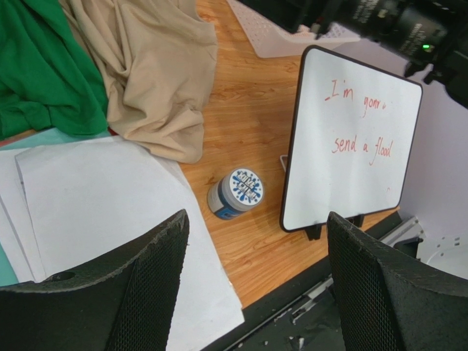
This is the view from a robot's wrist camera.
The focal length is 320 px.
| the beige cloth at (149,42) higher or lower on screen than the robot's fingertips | higher |
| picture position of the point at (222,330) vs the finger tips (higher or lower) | lower |
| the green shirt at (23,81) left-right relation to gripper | left |
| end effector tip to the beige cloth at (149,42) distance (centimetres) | 40.4 |
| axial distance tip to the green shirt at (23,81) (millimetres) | 233 |
